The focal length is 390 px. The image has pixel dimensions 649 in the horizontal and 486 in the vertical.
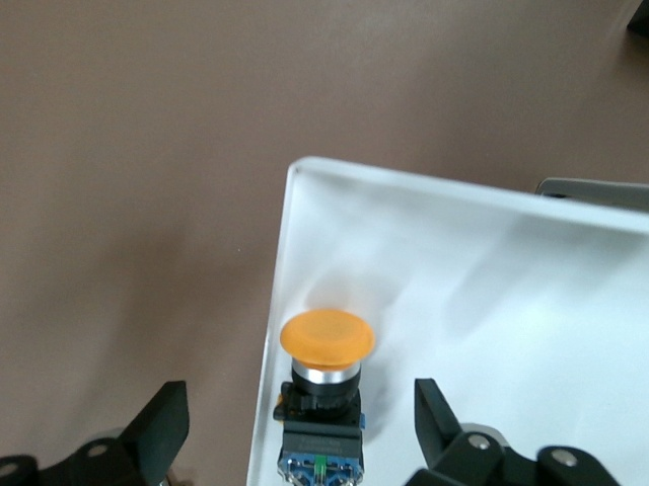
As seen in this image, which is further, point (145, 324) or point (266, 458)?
point (145, 324)

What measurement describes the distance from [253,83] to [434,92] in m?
0.16

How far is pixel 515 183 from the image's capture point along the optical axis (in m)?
0.36

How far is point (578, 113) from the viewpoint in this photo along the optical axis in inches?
13.62

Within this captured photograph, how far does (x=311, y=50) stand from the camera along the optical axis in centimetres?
34.7

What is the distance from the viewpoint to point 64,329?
1.404 ft

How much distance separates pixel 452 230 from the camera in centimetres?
17.4

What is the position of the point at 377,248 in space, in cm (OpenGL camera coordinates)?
(2.4, -0.2, -18.8)

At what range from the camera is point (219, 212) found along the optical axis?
15.28 inches

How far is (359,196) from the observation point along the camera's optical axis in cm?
17.9

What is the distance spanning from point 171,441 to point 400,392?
0.12 meters

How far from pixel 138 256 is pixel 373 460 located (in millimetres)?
305

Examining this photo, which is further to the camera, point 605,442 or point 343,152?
point 343,152

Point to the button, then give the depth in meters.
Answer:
(321,396), 0.172 meters

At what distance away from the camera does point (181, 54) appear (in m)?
0.35

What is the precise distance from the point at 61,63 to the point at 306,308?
1.153ft

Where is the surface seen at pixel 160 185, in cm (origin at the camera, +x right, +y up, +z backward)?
(-16.3, 5.8, -38.4)

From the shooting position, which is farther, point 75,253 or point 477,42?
point 75,253
